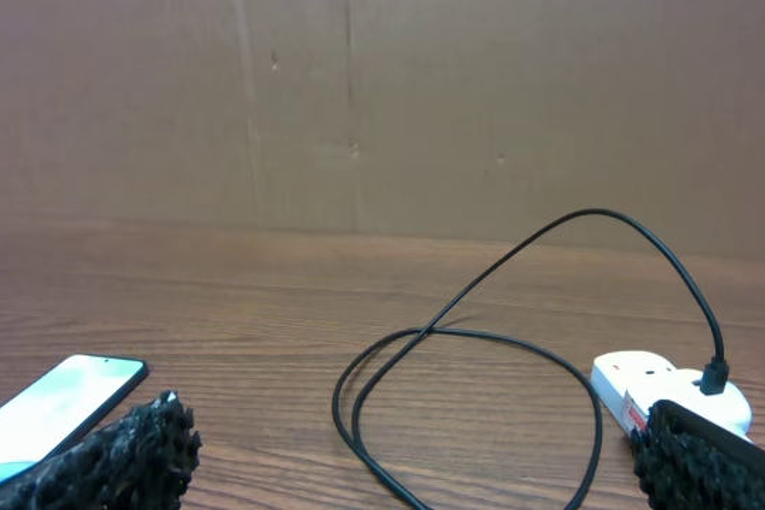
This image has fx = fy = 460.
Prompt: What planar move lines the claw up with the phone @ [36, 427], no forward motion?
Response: Left 10.7 inches and down 6.7 inches

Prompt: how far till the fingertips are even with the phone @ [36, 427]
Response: 6.5 inches

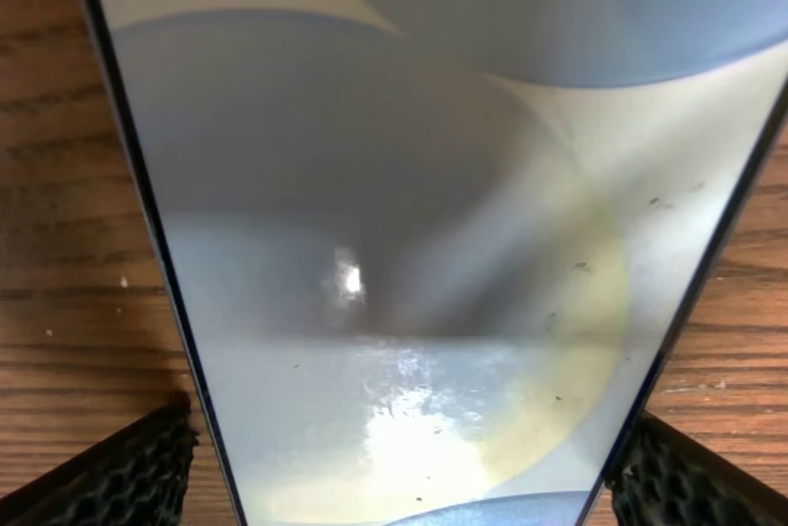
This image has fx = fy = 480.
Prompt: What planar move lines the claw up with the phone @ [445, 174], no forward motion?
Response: Right 0.4 inches and up 2.1 inches

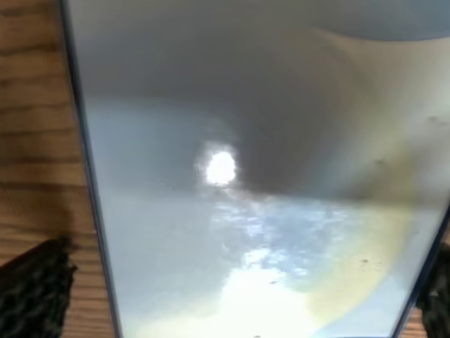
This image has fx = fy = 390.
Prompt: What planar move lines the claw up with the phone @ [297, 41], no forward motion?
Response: Right 0.5 inches and up 2.2 inches

